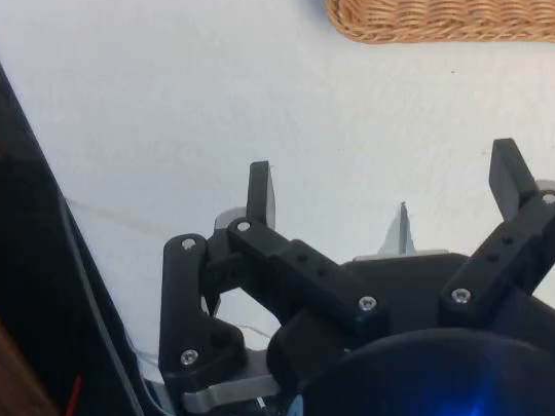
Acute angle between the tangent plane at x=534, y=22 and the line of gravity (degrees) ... 20 deg
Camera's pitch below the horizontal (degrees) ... 47 deg
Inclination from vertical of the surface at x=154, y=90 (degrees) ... 90 deg
